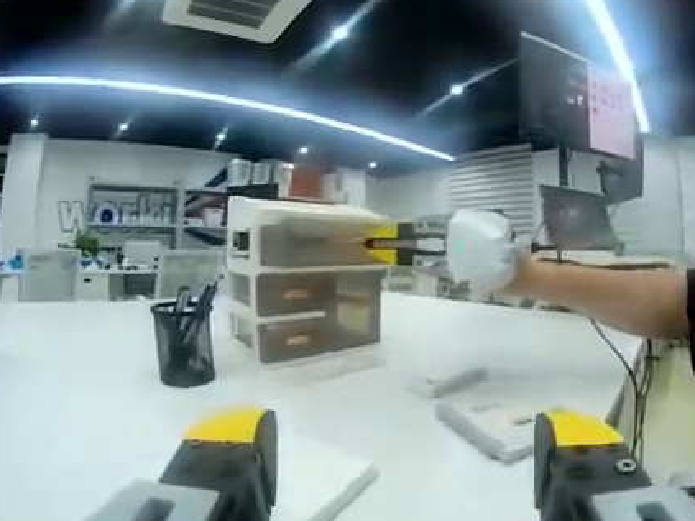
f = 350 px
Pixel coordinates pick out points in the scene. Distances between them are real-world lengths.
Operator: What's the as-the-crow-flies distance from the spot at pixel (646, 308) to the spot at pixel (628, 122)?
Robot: 106.9 centimetres
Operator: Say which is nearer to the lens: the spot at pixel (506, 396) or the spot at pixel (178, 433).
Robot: the spot at pixel (178, 433)
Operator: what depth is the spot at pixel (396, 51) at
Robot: 280.6 centimetres
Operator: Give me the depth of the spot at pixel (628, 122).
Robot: 90.5 centimetres
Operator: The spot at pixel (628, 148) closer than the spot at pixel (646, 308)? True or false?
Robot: false
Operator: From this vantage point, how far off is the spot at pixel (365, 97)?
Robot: 378.2 centimetres
